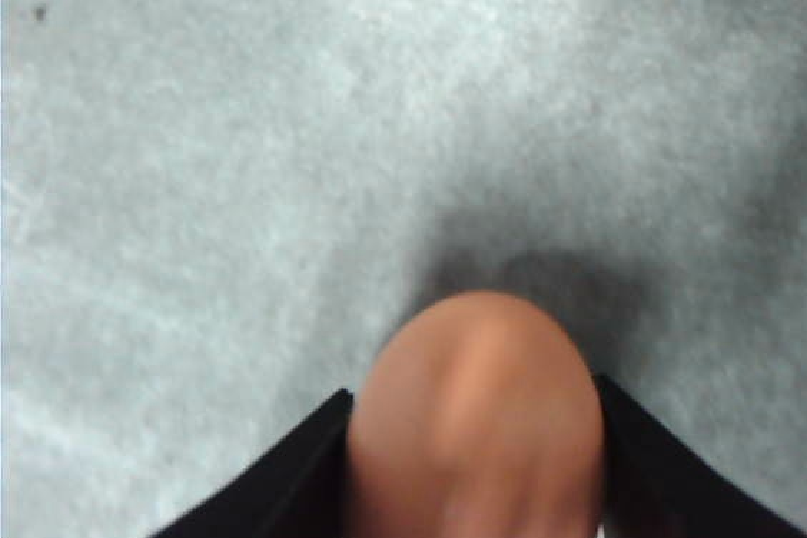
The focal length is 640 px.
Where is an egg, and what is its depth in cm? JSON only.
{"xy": [475, 432], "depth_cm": 8.6}
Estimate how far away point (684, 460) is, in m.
0.089
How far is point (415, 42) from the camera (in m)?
0.129
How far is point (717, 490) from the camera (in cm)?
8.1
